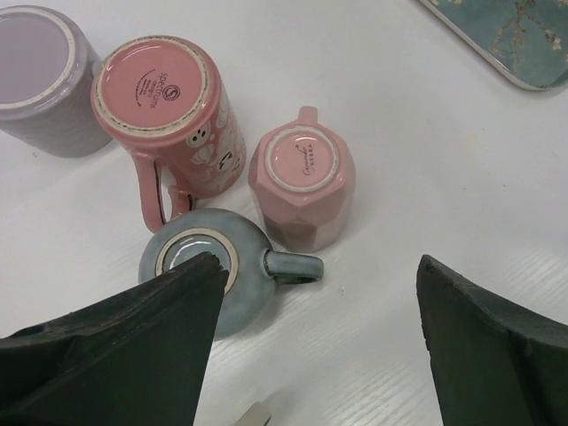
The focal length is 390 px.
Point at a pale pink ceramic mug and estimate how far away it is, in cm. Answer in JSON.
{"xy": [161, 106], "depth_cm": 25.2}
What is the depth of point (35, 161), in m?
0.354
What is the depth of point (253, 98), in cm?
38.3
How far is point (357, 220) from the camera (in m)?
0.355
